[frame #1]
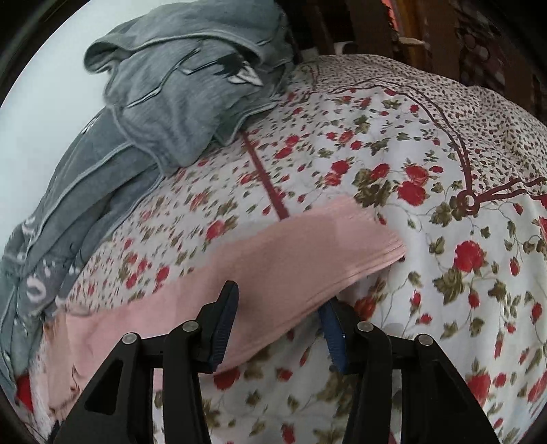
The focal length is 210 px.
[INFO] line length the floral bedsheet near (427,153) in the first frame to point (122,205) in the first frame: 43 cm.
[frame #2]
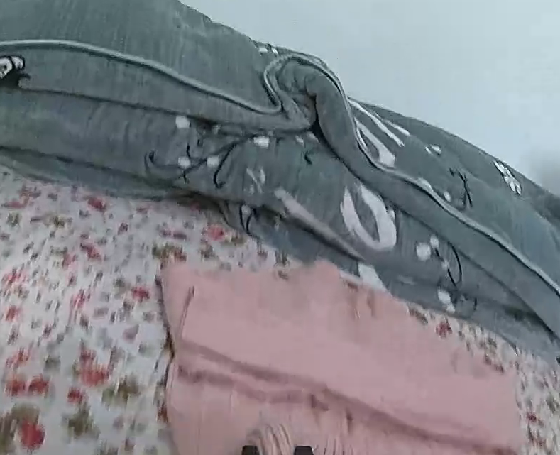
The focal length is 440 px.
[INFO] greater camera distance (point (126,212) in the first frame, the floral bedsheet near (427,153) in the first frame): Point (126,212) in the first frame.
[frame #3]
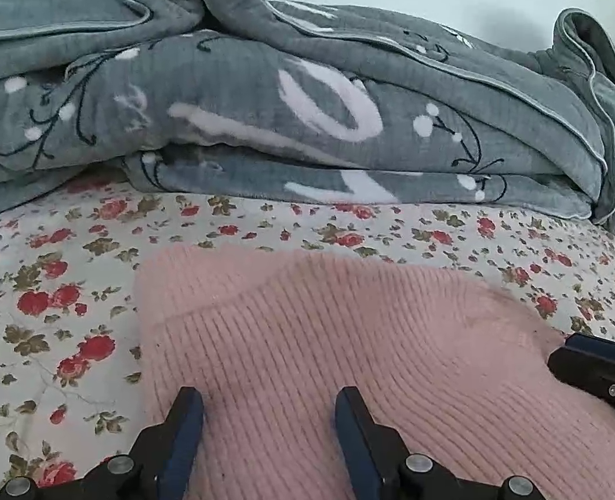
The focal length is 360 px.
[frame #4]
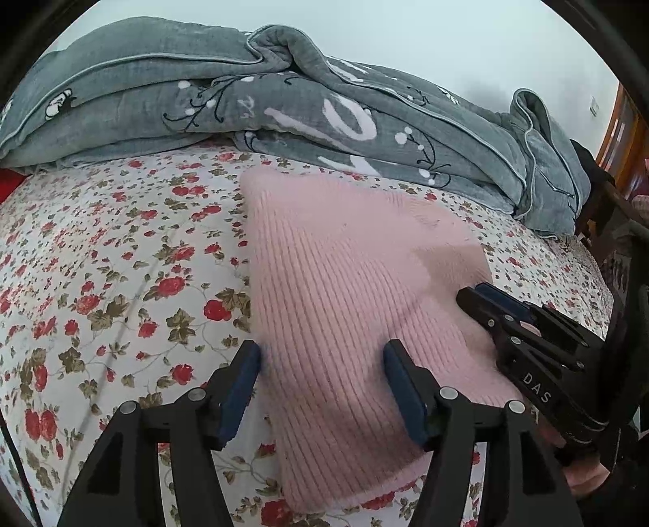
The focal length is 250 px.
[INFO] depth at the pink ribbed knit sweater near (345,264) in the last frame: 15 cm.
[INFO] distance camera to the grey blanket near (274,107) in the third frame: 26 cm.
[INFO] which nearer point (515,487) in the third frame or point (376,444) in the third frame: Point (515,487) in the third frame.
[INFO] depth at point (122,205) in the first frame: 29 cm.
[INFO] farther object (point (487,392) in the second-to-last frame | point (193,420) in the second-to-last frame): Point (487,392) in the second-to-last frame.
